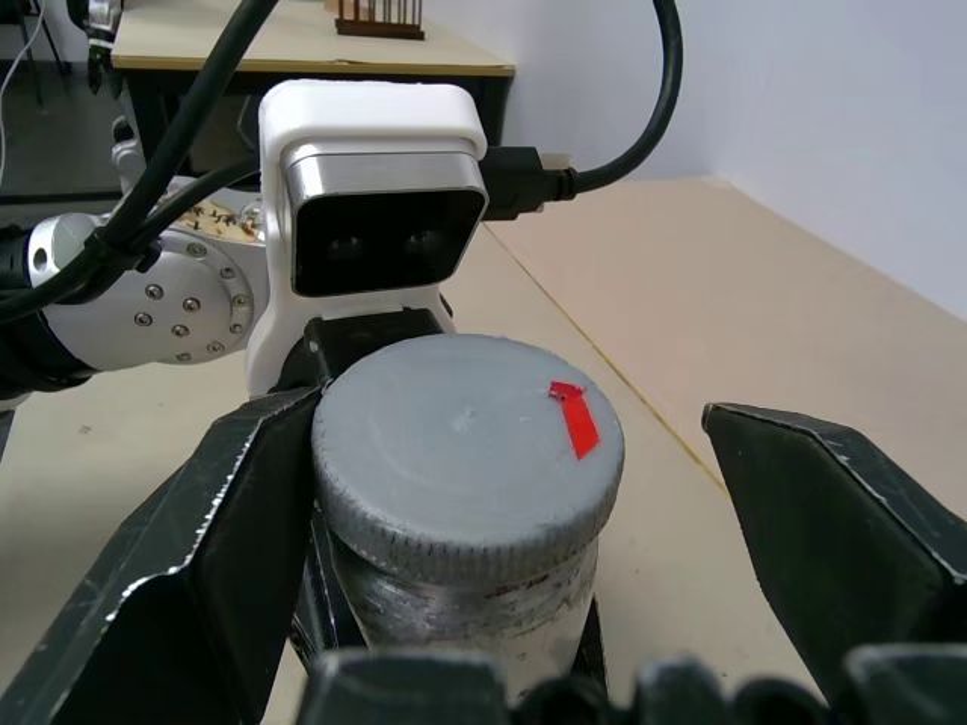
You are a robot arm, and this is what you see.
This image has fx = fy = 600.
> What's the grasp width for the lid? Use centimeters.
4.3 cm
> Tell me the distance from the camera to the lid. Use centimeters.
8.5 cm
